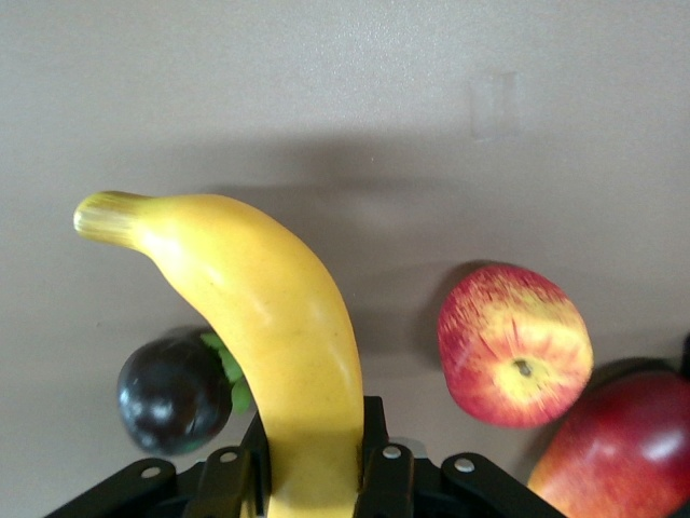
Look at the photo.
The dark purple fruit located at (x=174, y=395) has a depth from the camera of twenty centimetres.
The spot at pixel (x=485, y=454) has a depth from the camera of twenty-eight centimetres.
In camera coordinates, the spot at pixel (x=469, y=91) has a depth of twenty centimetres.
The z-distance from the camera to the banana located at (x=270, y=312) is eleven centimetres.
